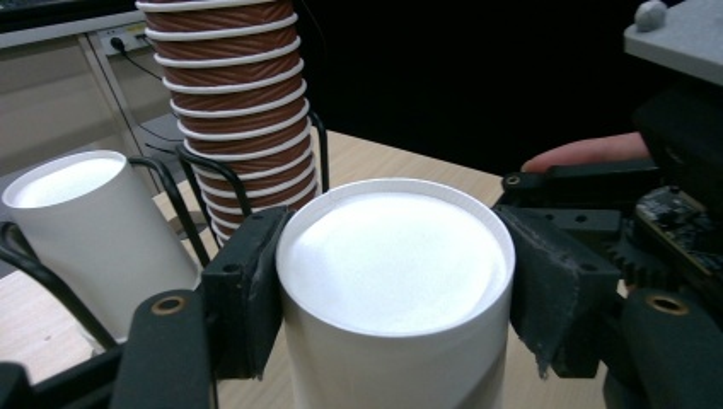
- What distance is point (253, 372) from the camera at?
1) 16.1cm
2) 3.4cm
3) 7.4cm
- 3
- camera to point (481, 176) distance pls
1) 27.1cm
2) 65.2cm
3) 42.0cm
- 3
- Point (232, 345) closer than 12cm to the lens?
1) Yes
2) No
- 1
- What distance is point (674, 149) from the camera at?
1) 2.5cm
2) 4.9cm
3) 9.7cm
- 3
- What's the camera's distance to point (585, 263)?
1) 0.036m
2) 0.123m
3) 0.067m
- 3
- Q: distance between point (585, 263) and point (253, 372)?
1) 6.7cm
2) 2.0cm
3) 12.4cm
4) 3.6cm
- 1
